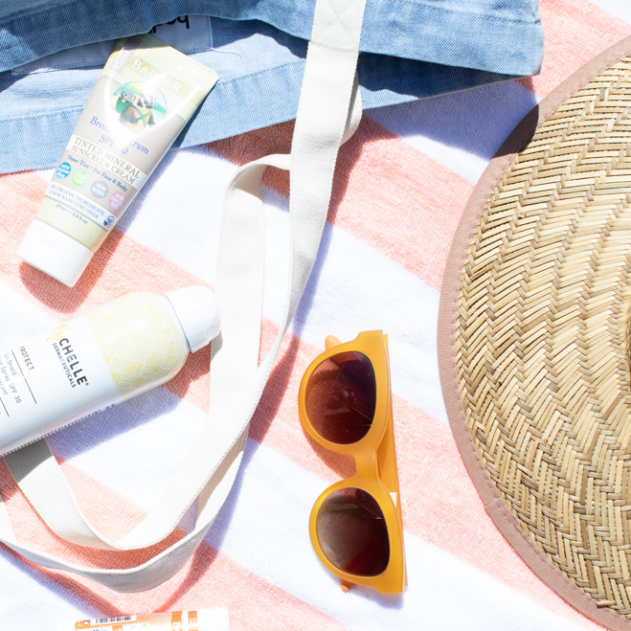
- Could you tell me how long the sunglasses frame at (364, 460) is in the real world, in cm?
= 14.4
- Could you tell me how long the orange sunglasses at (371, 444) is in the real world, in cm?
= 14.0
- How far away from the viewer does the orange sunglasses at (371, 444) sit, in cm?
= 62.5
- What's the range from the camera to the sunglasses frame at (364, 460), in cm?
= 62.9
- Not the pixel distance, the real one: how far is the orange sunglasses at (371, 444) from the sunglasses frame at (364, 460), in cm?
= 1.0
